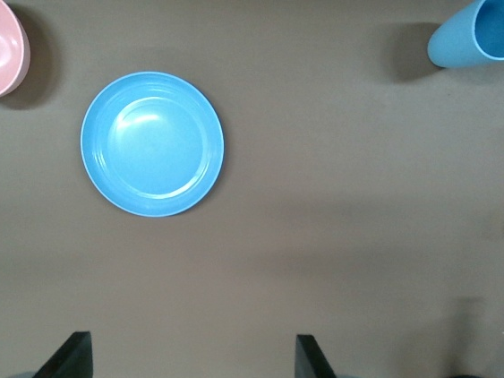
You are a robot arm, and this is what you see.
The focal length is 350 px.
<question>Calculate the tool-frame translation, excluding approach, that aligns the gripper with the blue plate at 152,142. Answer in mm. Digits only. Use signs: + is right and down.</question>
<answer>(-83, -126)</answer>
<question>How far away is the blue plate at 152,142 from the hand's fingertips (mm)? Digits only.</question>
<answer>386</answer>
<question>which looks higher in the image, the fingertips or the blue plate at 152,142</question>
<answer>the blue plate at 152,142</answer>
